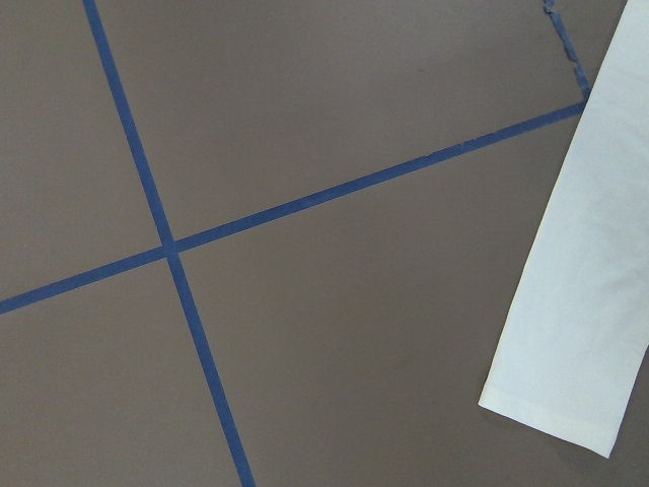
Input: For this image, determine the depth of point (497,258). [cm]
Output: 41.0 centimetres
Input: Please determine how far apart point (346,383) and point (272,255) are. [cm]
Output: 12.2 centimetres
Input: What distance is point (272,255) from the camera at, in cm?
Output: 39.5 centimetres
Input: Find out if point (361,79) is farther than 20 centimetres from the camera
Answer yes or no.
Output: yes
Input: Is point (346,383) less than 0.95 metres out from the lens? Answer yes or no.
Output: yes
